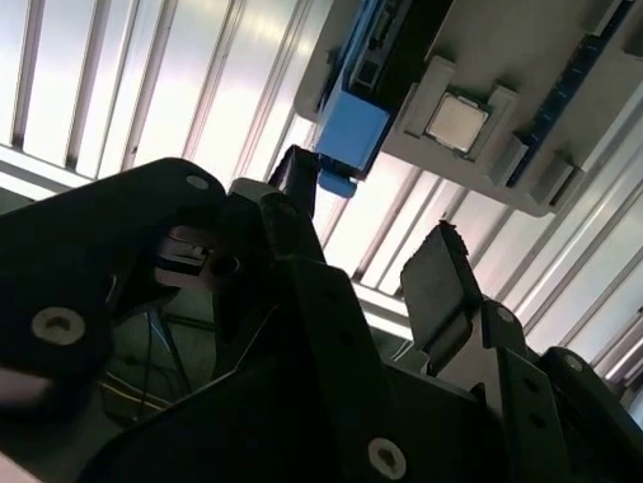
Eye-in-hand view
Checking: how far is point (453, 414) from my camera right now? Tell me briefly. -> 8.6cm.
Find the distance between point (423, 229) and the camera. Tell me briefly. -> Estimated at 39.8cm.
Give the depth of point (183, 361) relative to the camera. Tell me briefly. -> Somewhere near 156.7cm.
Check if point (233, 355) is closer to camera than point (78, 70). Yes or no? -> Yes.
Where along the depth axis is point (615, 360), counting from the camera? Tell me briefly. -> I'd estimate 45.4cm.
Give the 3D distance separating point (233, 355) and point (324, 54). Tell me briefly. -> About 28.1cm apart.
Camera-to-point (324, 54) range? Tell me briefly. -> It's about 33.4cm away.
